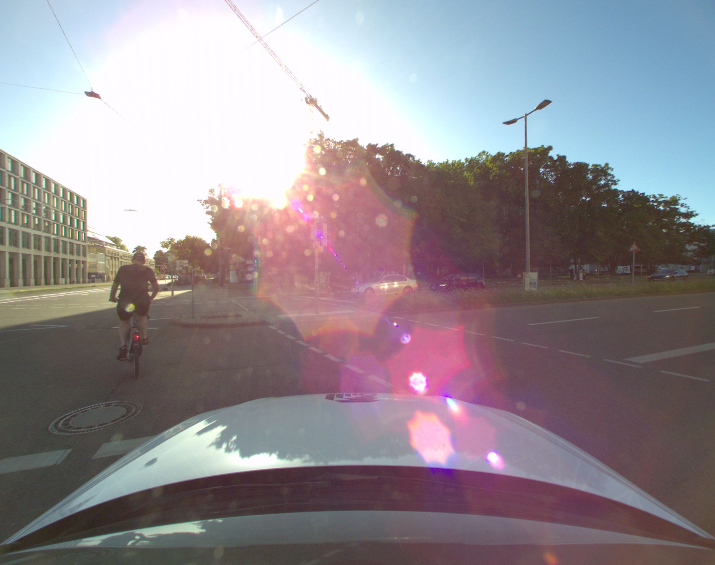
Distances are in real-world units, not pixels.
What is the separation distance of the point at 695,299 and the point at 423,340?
605 inches

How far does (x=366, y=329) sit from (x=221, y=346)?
355 centimetres

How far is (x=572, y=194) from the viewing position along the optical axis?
1649 inches

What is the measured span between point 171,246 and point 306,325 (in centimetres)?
5464

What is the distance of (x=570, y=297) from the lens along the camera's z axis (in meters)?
14.5

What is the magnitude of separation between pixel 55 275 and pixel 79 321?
82.5 meters

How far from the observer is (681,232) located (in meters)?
54.7

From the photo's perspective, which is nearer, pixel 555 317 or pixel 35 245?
pixel 555 317

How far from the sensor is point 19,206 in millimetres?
55100

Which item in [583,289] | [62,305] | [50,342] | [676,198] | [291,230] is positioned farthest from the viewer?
[676,198]

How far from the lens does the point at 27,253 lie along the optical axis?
57505mm

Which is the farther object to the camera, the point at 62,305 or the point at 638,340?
the point at 62,305

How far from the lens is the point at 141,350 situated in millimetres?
4307

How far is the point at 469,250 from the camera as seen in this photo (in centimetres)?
3444

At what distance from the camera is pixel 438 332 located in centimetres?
781

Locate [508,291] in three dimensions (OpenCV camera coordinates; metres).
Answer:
(6.46, 0.39, 13.94)

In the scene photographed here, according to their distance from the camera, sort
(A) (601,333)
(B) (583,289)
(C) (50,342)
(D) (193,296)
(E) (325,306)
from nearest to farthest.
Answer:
(C) (50,342) → (A) (601,333) → (D) (193,296) → (E) (325,306) → (B) (583,289)

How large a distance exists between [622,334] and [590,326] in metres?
1.03

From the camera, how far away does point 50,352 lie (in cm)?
600

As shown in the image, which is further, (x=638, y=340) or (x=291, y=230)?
(x=291, y=230)

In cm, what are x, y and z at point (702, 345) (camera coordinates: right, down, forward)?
(684, 122, 660)

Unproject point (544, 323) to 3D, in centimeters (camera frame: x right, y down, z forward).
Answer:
(512, 111, 894)

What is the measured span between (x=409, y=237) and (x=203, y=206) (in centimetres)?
2230
